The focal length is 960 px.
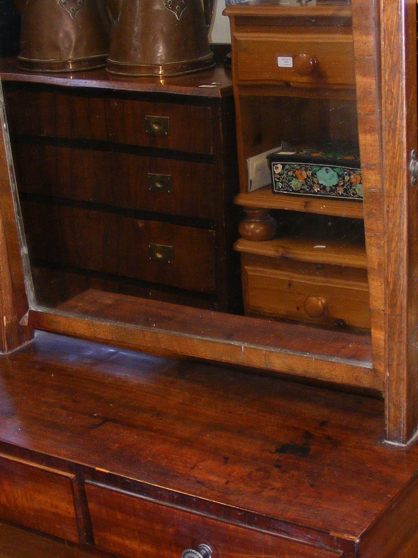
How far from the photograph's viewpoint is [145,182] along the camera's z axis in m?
1.07

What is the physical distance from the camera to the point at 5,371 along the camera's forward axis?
113cm

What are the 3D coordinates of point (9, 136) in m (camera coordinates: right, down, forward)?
(-0.23, -0.16, 1.11)

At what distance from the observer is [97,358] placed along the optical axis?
1.14 m

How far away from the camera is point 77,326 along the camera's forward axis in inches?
44.5

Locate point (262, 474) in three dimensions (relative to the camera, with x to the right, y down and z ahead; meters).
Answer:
(0.05, 0.18, 0.87)

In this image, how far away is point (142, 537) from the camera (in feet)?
2.99

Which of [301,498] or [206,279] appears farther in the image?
[206,279]

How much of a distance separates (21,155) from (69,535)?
1.43 ft

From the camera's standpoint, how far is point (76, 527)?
96 cm

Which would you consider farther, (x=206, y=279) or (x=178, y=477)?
(x=206, y=279)

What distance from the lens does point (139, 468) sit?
35.6 inches

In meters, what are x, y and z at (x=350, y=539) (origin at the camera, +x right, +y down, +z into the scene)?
(0.11, 0.21, 0.77)

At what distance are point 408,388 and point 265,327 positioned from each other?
6.9 inches

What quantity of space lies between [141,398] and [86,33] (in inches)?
15.9

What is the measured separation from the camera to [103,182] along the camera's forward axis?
1.09 m

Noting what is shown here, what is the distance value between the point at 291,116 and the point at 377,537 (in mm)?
393

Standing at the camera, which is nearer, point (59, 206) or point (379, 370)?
point (379, 370)

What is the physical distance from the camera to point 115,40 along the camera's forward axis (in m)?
1.04

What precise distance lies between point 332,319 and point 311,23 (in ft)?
0.95

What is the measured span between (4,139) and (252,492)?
52 cm
